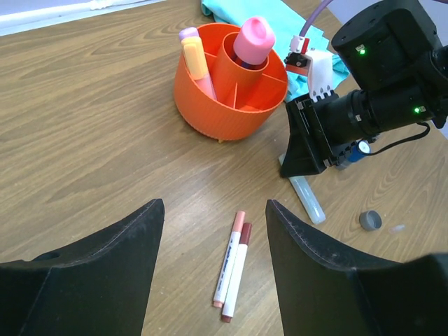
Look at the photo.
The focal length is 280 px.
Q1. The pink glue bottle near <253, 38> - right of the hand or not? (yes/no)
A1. Yes.

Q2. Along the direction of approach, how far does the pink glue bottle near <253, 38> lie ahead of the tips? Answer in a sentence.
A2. Moving straight along its axis, the tool tip reaches the level of the pink glue bottle near <253, 38> after 22.5 centimeters.

